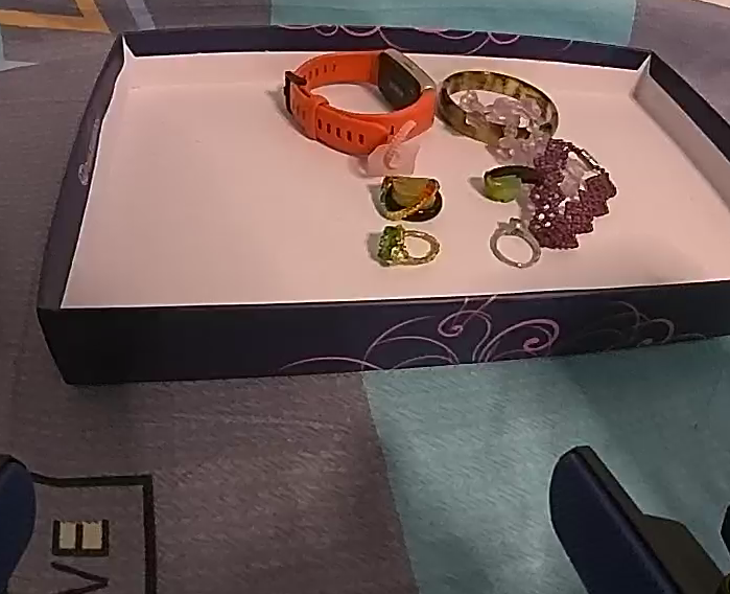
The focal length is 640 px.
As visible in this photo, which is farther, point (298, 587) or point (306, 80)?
point (306, 80)

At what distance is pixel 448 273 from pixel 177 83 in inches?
6.68

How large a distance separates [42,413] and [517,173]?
7.64 inches

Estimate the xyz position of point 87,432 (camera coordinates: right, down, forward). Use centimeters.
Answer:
(-7.6, 3.8, 16.4)

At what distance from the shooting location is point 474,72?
318 mm

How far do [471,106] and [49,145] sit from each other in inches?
7.53

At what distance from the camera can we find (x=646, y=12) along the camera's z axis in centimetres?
39.8

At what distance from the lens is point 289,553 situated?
0.150m

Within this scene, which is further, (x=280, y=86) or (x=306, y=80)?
(x=280, y=86)

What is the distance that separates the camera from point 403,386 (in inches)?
7.49

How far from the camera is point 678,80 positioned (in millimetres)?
316

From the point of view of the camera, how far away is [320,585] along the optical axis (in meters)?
0.145

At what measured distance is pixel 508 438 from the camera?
0.181m

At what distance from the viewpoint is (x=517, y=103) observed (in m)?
0.322

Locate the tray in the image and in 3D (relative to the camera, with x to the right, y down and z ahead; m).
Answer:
(441,336), at (0.022, 0.011, 0.184)

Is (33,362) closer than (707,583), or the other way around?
(707,583)

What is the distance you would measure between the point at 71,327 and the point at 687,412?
0.192 meters

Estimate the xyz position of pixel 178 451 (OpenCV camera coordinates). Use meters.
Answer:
(-0.050, 0.042, 0.165)
